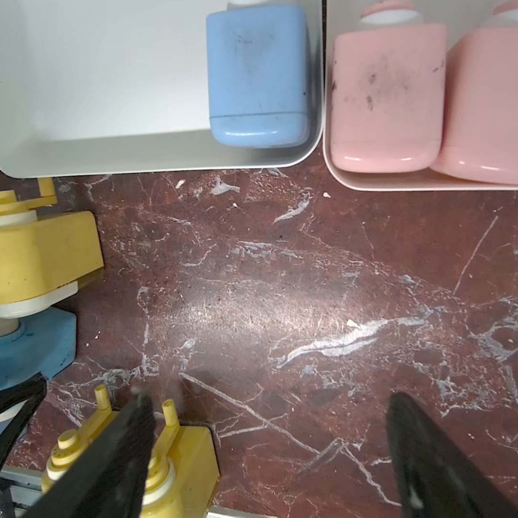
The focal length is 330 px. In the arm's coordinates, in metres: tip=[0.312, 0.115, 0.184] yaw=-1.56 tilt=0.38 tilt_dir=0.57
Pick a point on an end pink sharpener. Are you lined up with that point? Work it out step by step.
End pink sharpener: pixel (390, 59)
Going straight down, the gripper lands at: (314, 259)
Offset right in the image ≈ 0.039 m
Offset up in the image ≈ 0.115 m
Image right, in the arm's axes = (cos(yaw), sin(yaw)) = (cos(-1.56), sin(-1.56)) = (0.011, -1.000)
Image up, in the arm's axes = (-sin(yaw), cos(yaw)) = (1.000, 0.011)
Move = offset right * image right + offset up * image up = 0.039 * (0.011, -1.000) + 0.115 * (1.000, 0.011) = (0.115, -0.038) m
Goal = tip + move = (0.312, 0.115) + (0.115, -0.038) = (0.427, 0.077) m
Distance to move = sqrt(0.115^2 + (-0.038)^2) = 0.121 m
Lined up (within 0.02 m)? 0.121 >= 0.02, so no
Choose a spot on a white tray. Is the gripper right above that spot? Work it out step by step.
White tray: pixel (85, 15)
Going straight down, the gripper lands at: (314, 259)
Offset right in the image ≈ -0.190 m
Offset up in the image ≈ 0.183 m
Image right, in the arm's axes = (cos(yaw), sin(yaw)) = (cos(-1.56), sin(-1.56)) = (0.011, -1.000)
Image up, in the arm's axes = (-sin(yaw), cos(yaw)) = (1.000, 0.011)
Move = offset right * image right + offset up * image up = -0.190 * (0.011, -1.000) + 0.183 * (1.000, 0.011) = (0.181, 0.192) m
Goal = tip + move = (0.312, 0.115) + (0.181, 0.192) = (0.493, 0.307) m
Distance to move = sqrt(0.181^2 + 0.192^2) = 0.264 m
Lined up (within 0.02 m)? 0.264 >= 0.02, so no
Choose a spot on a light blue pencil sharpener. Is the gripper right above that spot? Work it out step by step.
Light blue pencil sharpener: pixel (255, 34)
Going straight down, the gripper lands at: (314, 259)
Offset right in the image ≈ -0.027 m
Offset up in the image ≈ 0.129 m
Image right, in the arm's axes = (cos(yaw), sin(yaw)) = (cos(-1.56), sin(-1.56)) = (0.011, -1.000)
Image up, in the arm's axes = (-sin(yaw), cos(yaw)) = (1.000, 0.011)
Move = offset right * image right + offset up * image up = -0.027 * (0.011, -1.000) + 0.129 * (1.000, 0.011) = (0.129, 0.028) m
Goal = tip + move = (0.312, 0.115) + (0.129, 0.028) = (0.441, 0.143) m
Distance to move = sqrt(0.129^2 + 0.028^2) = 0.132 m
Lined up (within 0.02 m)? 0.132 >= 0.02, so no
